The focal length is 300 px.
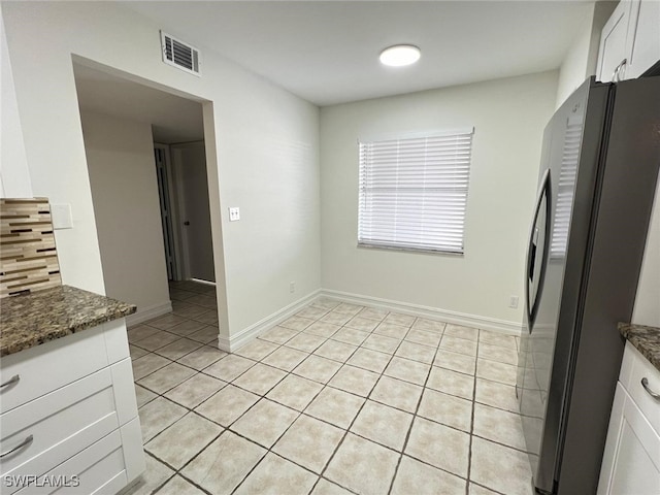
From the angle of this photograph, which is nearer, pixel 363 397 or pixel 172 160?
pixel 363 397

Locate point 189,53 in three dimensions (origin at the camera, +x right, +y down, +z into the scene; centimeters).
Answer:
(-96, -133, 202)

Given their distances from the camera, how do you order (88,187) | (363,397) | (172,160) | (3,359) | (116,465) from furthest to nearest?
(172,160), (363,397), (88,187), (116,465), (3,359)

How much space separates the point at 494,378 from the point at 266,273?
2141mm

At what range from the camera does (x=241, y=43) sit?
2.07m

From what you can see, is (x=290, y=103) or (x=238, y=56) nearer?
(x=238, y=56)

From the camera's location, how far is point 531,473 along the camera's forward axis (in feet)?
4.79

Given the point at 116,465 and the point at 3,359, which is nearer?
the point at 3,359

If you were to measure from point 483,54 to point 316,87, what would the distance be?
145 centimetres

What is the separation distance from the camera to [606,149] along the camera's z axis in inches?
40.6

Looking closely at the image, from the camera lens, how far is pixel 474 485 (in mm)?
1410

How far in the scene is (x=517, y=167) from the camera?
2.69 meters

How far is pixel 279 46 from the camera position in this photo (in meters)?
2.11

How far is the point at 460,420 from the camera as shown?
1815mm

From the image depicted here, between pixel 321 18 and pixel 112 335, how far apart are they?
79.0 inches

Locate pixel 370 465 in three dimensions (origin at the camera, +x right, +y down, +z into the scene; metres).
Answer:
(0.21, 1.11, 1.51)

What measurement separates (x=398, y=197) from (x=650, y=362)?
2.55 m

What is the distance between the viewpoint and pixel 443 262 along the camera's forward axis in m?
3.14

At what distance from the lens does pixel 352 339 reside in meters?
2.84

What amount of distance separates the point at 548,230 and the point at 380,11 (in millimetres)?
1505

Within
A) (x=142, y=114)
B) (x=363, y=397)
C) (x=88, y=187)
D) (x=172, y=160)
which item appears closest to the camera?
(x=88, y=187)

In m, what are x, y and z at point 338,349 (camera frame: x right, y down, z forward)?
(0.08, 0.92, 2.67)

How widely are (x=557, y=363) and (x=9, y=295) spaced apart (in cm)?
237
